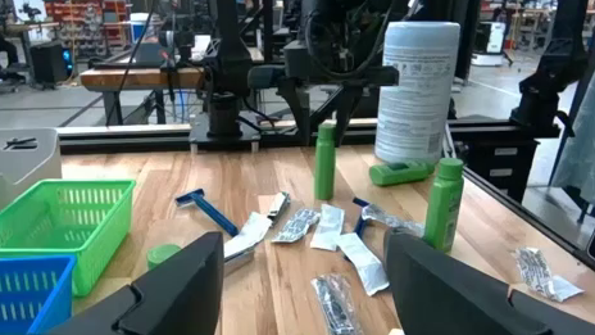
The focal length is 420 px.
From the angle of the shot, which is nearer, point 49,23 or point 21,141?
point 21,141

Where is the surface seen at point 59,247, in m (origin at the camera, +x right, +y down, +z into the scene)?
(-0.265, 0.088, 0.443)

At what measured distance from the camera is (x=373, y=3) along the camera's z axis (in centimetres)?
43.8

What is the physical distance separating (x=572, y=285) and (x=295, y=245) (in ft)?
0.850

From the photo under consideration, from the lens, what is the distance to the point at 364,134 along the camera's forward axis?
2.542 ft

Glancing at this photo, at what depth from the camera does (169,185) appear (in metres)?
0.592

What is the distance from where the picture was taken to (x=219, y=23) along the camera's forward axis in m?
0.668

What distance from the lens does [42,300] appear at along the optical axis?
31.6cm

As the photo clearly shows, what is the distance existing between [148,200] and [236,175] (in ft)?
0.461

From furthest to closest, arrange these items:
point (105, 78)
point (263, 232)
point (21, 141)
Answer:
point (105, 78), point (21, 141), point (263, 232)

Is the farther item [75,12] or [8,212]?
[75,12]

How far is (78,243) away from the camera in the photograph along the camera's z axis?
0.450m

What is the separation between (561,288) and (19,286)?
18.10 inches

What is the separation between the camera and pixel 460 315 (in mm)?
75

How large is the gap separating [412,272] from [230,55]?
2.090 feet

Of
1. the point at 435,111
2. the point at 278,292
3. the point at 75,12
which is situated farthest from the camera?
the point at 75,12

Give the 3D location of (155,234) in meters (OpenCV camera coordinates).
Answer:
(-0.162, 0.076, 0.464)

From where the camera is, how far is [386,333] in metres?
0.325

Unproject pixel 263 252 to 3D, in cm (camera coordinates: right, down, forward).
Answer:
(-3.6, 8.9, 43.2)

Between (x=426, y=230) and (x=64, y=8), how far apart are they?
4827 millimetres

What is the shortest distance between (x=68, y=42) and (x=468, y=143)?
4.623 m

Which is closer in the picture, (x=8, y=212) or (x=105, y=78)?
(x=8, y=212)

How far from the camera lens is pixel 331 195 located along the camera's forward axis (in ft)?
1.825
